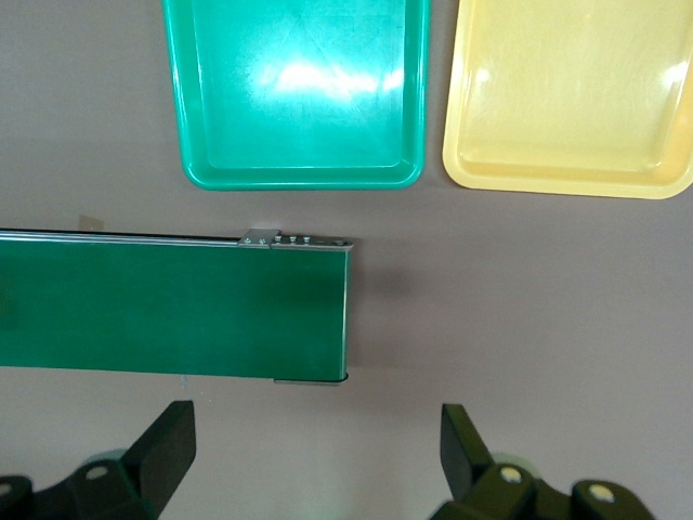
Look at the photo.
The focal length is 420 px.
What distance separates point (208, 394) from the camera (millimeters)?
Around 550 mm.
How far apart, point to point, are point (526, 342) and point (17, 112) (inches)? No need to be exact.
Roughly 25 in.
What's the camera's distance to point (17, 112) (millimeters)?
About 448 mm.
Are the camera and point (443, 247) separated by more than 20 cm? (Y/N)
Y
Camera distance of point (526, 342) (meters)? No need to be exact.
Somewhere near 0.51 m.
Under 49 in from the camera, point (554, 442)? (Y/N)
Y
